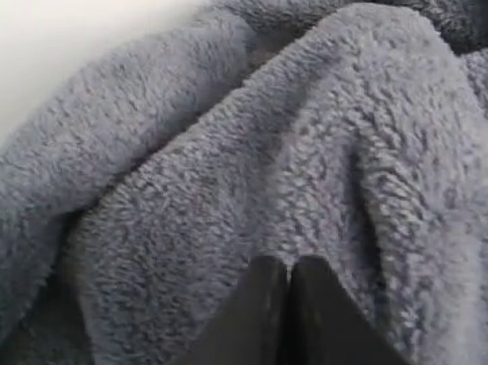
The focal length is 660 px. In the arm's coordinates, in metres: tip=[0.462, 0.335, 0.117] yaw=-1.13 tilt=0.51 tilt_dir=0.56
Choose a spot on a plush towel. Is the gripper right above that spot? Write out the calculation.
Plush towel: at (415, 127)
Going straight down, the gripper lands at: (299, 297)
Error right in the picture ≈ 0.027 m
Error up in the picture ≈ 0.043 m
Picture right, in the arm's axes = (cos(yaw), sin(yaw)) = (cos(-1.13), sin(-1.13)) = (0.427, -0.904)
Picture up, in the arm's axes = (-sin(yaw), cos(yaw)) = (0.904, 0.427)
Move = error right × picture right + error up × picture up = 0.027 × (0.427, -0.904) + 0.043 × (0.904, 0.427) = (0.050, -0.006) m
New position = tip + move = (0.462, 0.335) + (0.050, -0.006) = (0.512, 0.329) m
Length of the move = √(0.050² + (-0.006)²) = 0.050 m
Lined up (within 0.02 m)? 0.050 ≥ 0.02, so no
